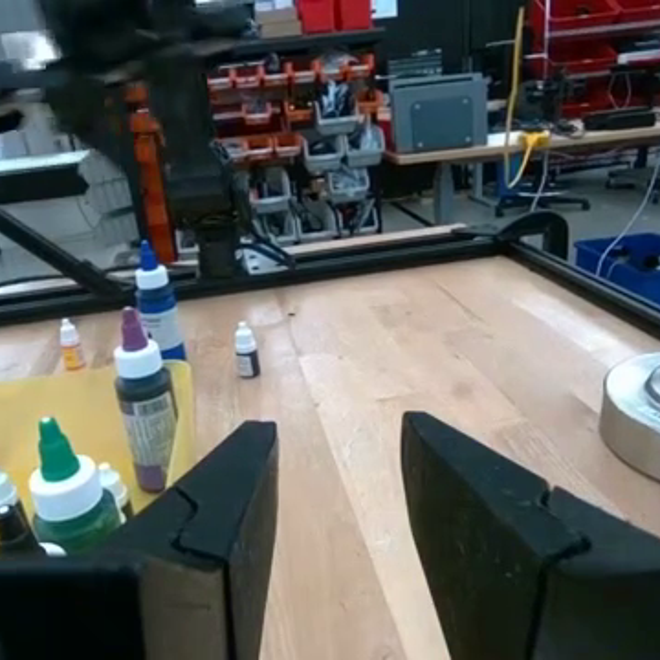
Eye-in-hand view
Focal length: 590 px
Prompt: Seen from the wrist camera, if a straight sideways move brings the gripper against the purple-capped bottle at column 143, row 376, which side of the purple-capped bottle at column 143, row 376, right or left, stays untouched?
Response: left

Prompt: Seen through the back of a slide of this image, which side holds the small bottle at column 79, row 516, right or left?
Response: right

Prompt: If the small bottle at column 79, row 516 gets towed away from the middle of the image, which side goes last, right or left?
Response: right

